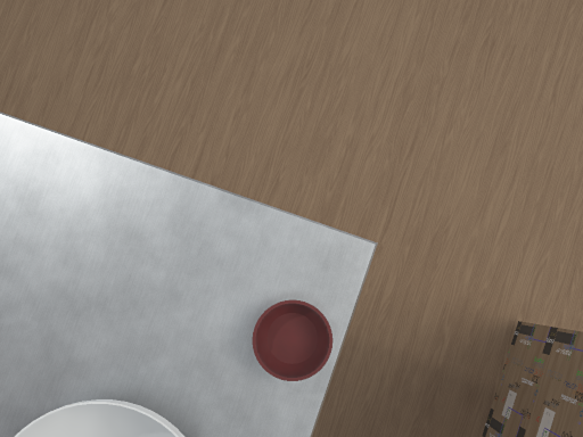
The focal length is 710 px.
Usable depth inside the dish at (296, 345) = 0.9 inches
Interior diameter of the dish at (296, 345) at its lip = 2.6 inches
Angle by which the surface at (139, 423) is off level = 42 deg
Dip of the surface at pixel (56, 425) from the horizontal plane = 57 deg
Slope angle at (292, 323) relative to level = 0 deg
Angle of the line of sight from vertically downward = 5 deg
